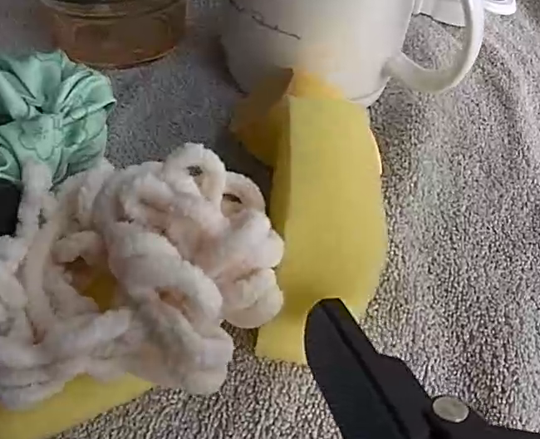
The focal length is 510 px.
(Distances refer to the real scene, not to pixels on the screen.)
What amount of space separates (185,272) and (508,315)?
0.13 metres

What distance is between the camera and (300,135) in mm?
141

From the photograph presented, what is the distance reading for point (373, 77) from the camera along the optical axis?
0.22 metres

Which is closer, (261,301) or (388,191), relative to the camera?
(261,301)

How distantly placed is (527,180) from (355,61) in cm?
9.9

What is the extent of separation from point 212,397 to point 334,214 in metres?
0.07

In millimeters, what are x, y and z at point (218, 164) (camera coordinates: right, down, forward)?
(-13, -13, 123)

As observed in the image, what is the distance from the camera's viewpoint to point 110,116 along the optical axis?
211mm

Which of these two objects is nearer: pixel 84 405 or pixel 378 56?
pixel 84 405

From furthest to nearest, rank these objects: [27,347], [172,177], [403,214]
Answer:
1. [403,214]
2. [172,177]
3. [27,347]

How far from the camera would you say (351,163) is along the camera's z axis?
13.5 cm

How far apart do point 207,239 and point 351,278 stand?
0.123ft

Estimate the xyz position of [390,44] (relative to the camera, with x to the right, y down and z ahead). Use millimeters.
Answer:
(55, -72, 206)

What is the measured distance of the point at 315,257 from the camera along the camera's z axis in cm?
12.0

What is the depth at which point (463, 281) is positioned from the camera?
181 millimetres

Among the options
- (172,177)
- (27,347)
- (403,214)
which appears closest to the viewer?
(27,347)

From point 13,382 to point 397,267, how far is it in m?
0.13

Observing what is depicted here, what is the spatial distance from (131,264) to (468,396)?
0.12 meters

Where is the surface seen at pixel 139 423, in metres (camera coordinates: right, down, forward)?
(-0.035, 0.060, 0.137)

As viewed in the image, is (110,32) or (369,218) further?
(110,32)

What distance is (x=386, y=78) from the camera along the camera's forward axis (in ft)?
0.73

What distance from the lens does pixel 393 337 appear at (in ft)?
0.54

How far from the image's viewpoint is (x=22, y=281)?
0.10 meters
